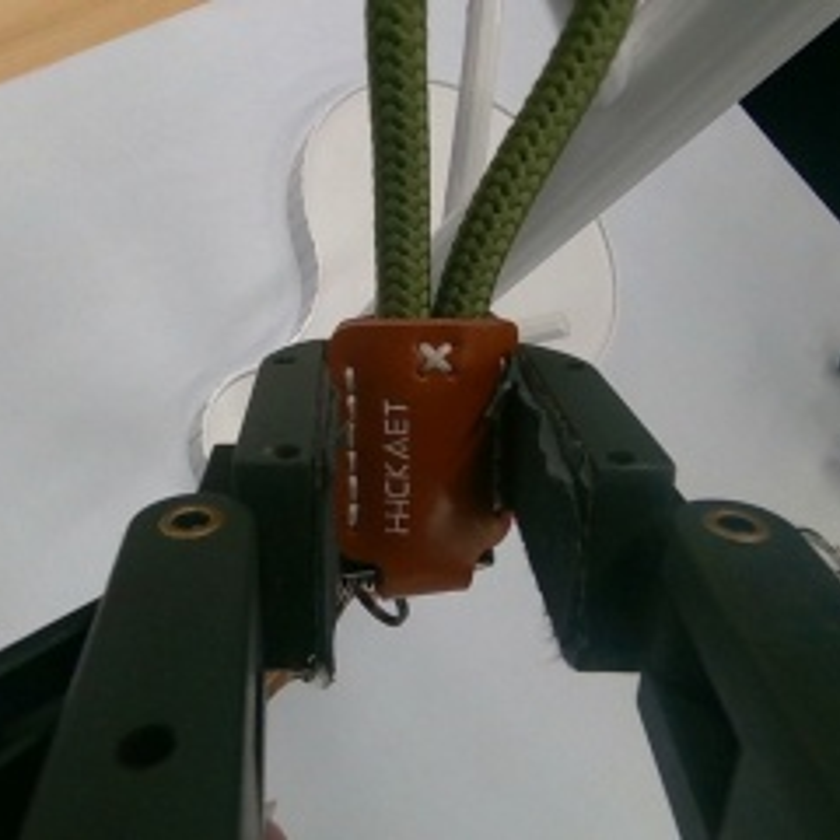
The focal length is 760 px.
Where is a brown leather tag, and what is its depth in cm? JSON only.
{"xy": [418, 369], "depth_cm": 10.3}
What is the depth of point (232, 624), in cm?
6.2
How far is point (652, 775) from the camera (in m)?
0.303
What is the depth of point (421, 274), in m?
0.108
